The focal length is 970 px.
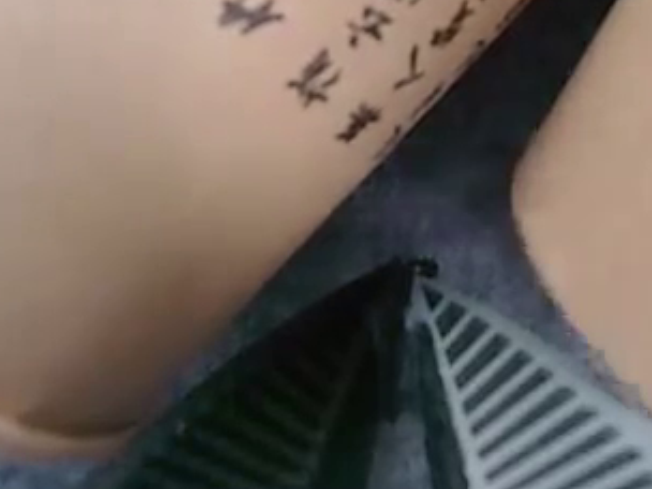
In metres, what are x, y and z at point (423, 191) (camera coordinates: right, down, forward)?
(0.014, -0.007, 0.136)

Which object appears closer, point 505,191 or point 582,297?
point 582,297

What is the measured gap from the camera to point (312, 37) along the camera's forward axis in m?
0.086

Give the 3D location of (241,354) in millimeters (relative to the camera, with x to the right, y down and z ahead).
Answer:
(-9, 12, 109)

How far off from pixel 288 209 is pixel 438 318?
0.093 feet

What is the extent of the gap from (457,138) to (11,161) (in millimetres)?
70

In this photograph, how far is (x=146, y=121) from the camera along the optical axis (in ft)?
0.273

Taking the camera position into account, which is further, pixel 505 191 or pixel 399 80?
pixel 505 191

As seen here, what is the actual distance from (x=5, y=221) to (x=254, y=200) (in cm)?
2.1

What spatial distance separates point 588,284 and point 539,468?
0.018m

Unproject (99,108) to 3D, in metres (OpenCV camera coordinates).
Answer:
(-0.019, -0.011, 0.082)

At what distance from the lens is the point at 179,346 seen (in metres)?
0.099

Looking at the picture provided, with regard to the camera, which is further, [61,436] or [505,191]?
[505,191]

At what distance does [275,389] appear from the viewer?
0.103 meters

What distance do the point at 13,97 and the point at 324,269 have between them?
68 mm

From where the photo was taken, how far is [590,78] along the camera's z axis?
95mm

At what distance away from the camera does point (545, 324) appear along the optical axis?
0.133m

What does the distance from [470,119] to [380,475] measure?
5.1 cm

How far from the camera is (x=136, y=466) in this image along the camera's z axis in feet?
0.308

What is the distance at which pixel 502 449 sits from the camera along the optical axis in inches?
3.59

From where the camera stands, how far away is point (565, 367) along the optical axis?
0.100 m
